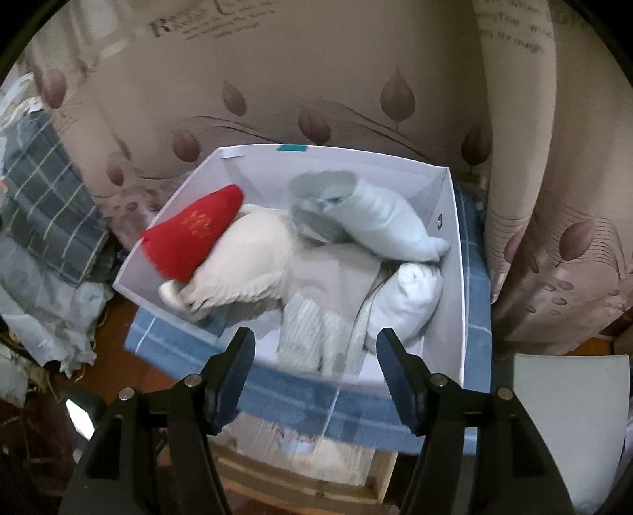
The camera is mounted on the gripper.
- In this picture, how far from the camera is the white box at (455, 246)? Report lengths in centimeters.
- about 17.4 cm
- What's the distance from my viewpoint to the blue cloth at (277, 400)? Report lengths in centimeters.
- about 20.8 cm
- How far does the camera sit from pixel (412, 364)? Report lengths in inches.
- about 3.3 in
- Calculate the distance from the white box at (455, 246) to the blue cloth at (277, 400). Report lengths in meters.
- about 0.210 m
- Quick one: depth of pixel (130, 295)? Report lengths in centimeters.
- about 16.5 cm
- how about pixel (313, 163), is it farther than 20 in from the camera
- no
